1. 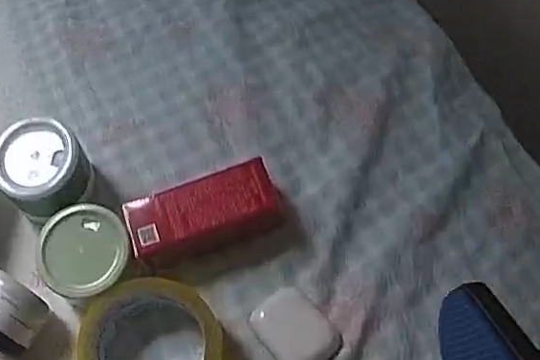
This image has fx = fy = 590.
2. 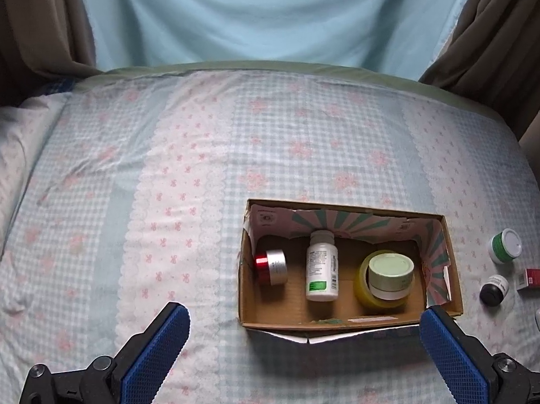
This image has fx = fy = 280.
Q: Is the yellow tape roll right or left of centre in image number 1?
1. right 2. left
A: 2
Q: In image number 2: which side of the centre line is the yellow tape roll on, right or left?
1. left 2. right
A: 2
